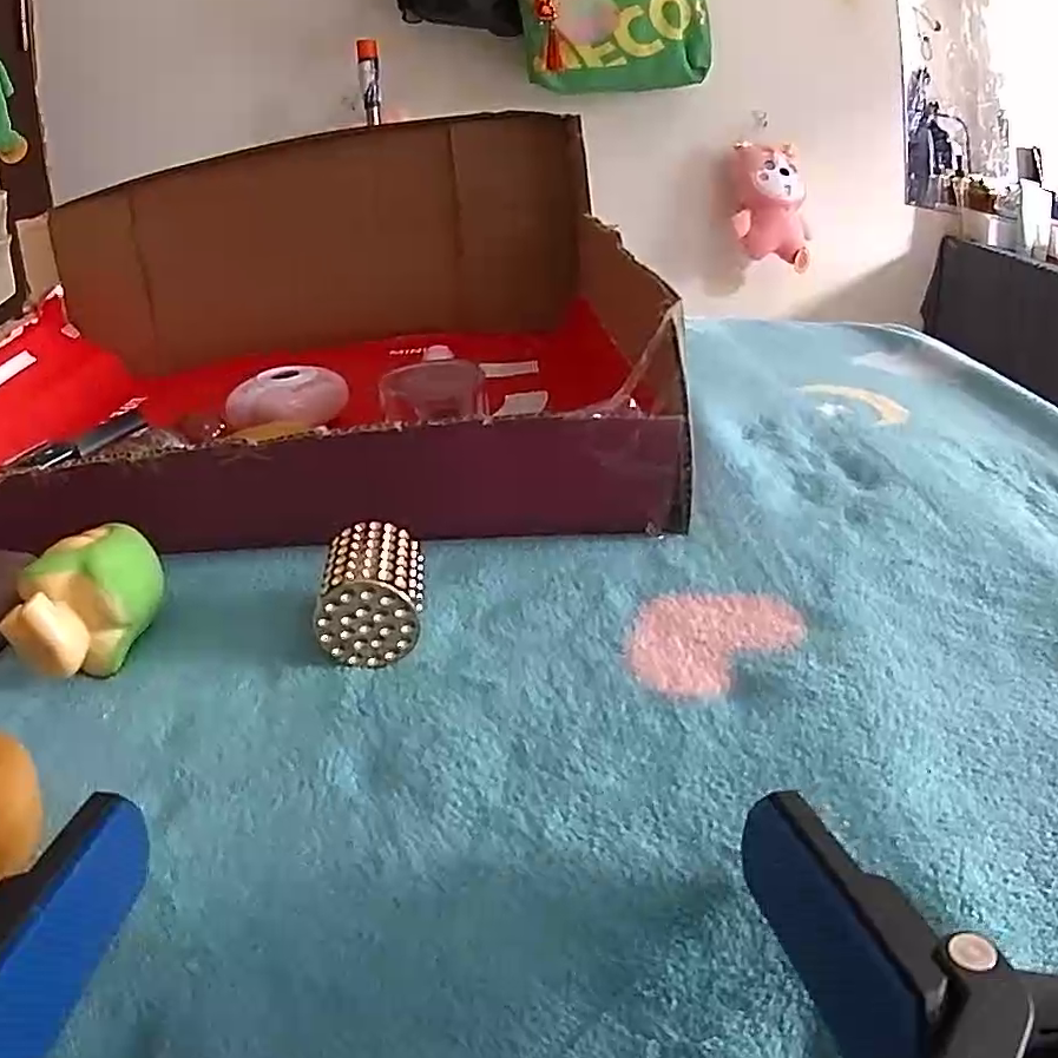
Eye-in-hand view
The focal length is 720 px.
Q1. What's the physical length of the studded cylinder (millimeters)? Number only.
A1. 36

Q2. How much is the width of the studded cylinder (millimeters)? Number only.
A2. 24

